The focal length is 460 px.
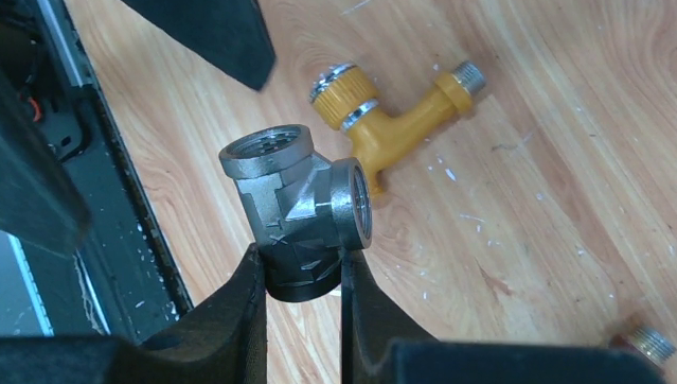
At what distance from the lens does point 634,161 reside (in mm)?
264

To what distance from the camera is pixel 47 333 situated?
1.231 feet

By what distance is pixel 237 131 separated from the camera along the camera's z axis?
13.27 inches

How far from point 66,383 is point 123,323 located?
1.214 ft

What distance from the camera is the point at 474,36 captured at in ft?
0.959

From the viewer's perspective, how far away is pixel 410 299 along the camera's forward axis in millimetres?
296

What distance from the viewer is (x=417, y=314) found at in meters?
0.294

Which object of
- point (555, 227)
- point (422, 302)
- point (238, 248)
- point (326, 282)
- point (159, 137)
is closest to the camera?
point (326, 282)

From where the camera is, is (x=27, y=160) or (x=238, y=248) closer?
(x=27, y=160)

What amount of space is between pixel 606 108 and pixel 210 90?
26.7 cm

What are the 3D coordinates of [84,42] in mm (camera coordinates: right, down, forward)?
(-216, -126, 382)

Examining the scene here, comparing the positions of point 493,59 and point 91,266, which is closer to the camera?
point 493,59

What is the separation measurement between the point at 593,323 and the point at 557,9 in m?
0.189

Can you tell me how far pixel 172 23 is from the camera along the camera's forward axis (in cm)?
15.1

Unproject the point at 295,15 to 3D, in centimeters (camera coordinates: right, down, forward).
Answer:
(-3.1, -12.7, 32.8)

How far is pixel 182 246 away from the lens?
34.6 centimetres

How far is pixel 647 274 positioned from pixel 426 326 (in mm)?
130

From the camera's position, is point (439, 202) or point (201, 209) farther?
point (201, 209)

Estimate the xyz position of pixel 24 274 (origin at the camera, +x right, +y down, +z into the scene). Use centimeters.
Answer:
(-27.3, 7.1, 38.6)

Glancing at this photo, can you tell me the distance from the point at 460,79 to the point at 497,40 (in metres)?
0.043

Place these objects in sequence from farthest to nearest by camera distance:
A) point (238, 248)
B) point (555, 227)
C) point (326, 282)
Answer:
point (238, 248) → point (555, 227) → point (326, 282)

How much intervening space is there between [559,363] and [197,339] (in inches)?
2.26

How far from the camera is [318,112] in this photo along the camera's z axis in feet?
0.962
